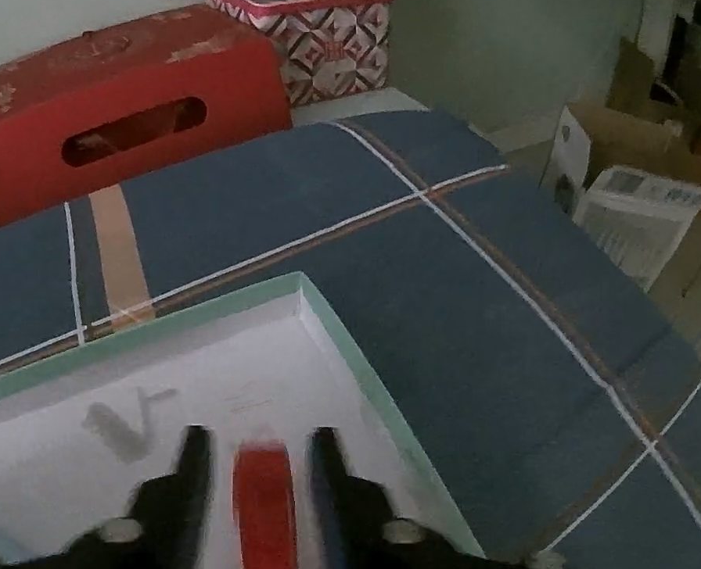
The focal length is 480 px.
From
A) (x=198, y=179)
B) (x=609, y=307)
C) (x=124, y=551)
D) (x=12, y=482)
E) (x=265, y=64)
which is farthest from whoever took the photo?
(x=265, y=64)

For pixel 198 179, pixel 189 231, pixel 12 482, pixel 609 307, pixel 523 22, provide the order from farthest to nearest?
pixel 523 22, pixel 198 179, pixel 189 231, pixel 609 307, pixel 12 482

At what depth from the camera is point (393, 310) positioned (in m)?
0.259

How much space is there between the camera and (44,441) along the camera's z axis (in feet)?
0.620

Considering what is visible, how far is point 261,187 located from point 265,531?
267mm

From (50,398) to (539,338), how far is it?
0.259m

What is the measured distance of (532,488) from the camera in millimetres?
193

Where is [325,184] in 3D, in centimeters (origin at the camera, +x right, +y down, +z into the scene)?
(-1.7, -7.2, 33.9)

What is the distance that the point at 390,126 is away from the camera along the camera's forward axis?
1.322 ft

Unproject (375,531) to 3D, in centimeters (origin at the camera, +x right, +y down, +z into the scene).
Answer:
(0.6, 4.3, 7.8)

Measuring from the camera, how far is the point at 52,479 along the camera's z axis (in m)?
0.177

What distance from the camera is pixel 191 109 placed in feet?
1.458

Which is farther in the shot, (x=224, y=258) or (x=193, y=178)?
(x=193, y=178)

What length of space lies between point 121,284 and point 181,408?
0.100 meters

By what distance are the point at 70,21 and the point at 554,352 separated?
68.0 cm

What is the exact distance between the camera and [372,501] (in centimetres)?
8.8

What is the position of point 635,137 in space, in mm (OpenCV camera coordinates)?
(375, -188, 522)

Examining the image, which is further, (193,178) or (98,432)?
(193,178)

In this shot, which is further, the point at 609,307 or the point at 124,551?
the point at 609,307

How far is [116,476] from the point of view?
18.4cm

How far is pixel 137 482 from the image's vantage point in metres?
0.183

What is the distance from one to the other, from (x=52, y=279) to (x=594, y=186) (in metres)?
0.545

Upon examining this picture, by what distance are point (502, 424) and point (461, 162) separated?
21.8cm
